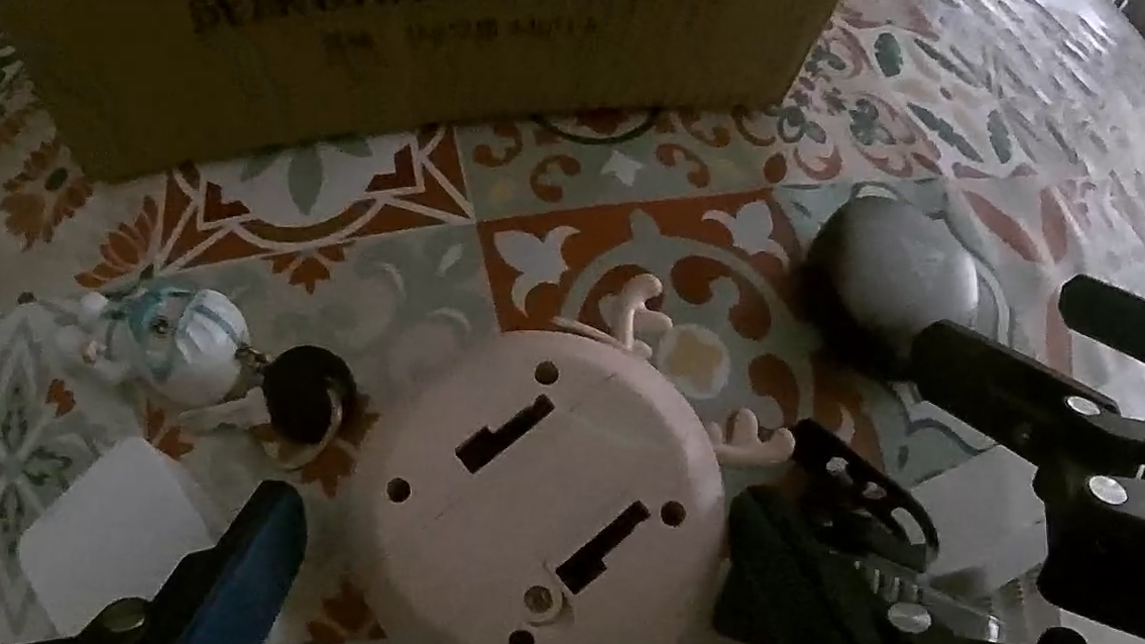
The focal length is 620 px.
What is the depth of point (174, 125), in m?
0.146
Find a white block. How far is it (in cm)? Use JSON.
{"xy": [122, 526], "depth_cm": 10.1}
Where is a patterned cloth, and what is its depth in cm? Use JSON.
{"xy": [1025, 125], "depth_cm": 22.6}
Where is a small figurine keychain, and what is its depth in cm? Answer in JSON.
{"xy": [167, 335], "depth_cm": 11.7}
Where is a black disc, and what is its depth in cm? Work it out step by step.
Location: (297, 381)
Edge pixels: (296, 347), (323, 437)
Span in pixels = √((323 − 296)² + (437 − 347)²) = 94 px
Real span ≈ 2.1 cm
Distance from the camera = focal length × real span / span in pixels = 620 × 2.1 / 94 = 13.9 cm
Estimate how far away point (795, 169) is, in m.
0.186
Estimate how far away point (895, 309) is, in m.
0.138
